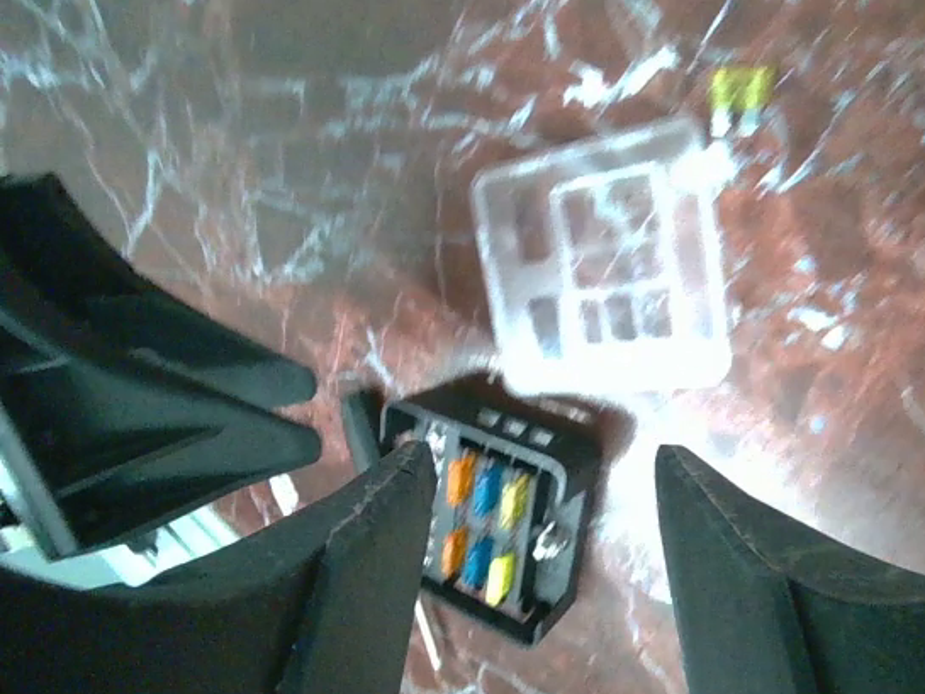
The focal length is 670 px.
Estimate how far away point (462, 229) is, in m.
0.278
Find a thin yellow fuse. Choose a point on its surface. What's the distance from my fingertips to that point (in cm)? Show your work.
Where the fingertips would meet: pixel (522, 453), depth ≈ 14.9 cm
Thin yellow fuse: pixel (515, 494), depth ≈ 25.6 cm
Forward = object depth - fingertip depth = 25.6 - 14.9 = 10.7 cm
Right of the fingertips ≈ -0.7 cm
Down from the fingertips ≈ 2.9 cm
Distance = √(forward² + right² + down²) = √(10.7² + (-0.7)² + 2.9²) = 11.1 cm
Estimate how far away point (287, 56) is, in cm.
30.6
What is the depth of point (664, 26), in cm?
21.9
